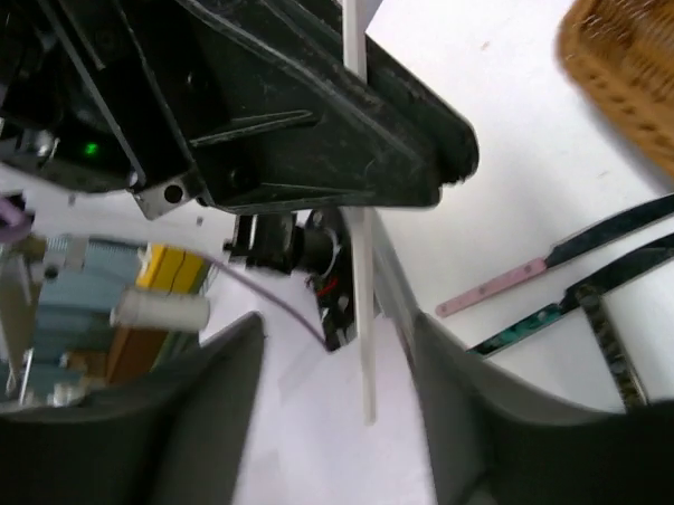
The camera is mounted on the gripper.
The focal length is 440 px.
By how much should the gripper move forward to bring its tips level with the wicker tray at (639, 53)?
It's 8.5 inches.
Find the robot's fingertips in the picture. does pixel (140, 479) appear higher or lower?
In the picture, pixel (140, 479) appears lower than the robot's fingertips.
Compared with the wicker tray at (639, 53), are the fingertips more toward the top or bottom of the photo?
The fingertips are nearer the bottom of the photo than the wicker tray at (639, 53).
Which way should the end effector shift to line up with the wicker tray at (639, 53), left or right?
The answer is right.
